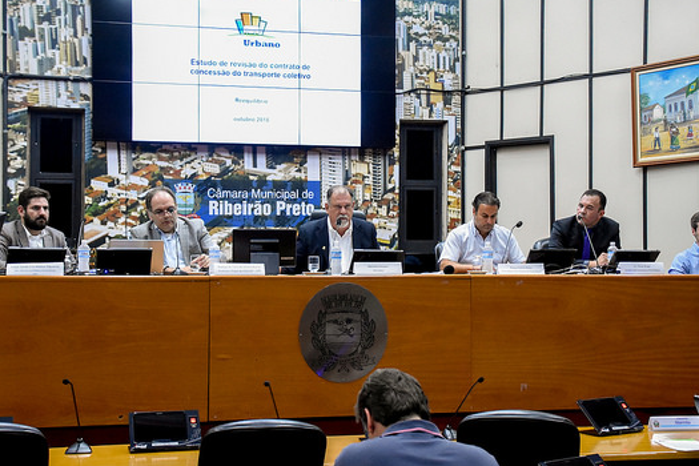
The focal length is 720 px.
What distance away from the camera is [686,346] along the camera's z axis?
326cm

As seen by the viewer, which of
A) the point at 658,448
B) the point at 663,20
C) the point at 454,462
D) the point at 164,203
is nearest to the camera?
the point at 454,462

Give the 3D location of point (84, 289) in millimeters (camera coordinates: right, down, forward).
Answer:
(-1043, 223, 2879)

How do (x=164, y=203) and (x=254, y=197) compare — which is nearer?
(x=164, y=203)

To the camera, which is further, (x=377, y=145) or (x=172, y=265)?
(x=377, y=145)

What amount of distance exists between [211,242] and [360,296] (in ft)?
7.24

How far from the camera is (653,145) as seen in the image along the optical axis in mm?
6230

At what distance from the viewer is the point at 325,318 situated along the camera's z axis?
3034 mm

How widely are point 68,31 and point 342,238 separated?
342cm

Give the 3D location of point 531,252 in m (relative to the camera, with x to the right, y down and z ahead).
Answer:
(1.04, 0.11, 4.09)

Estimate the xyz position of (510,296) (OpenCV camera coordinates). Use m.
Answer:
(0.71, 0.28, 3.18)

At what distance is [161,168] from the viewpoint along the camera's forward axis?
673 cm

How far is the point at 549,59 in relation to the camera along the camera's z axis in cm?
691

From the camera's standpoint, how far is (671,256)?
20.0 ft

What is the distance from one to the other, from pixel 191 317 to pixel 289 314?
398 millimetres

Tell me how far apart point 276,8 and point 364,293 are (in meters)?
4.51

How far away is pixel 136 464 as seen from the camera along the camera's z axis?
8.07ft

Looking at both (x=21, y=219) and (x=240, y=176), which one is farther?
(x=240, y=176)

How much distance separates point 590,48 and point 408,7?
6.10ft

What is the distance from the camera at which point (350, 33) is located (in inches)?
274

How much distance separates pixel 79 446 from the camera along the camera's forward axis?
2627 millimetres

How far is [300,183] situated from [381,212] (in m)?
0.87

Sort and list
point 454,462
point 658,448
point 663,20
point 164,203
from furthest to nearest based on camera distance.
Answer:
1. point 663,20
2. point 164,203
3. point 658,448
4. point 454,462
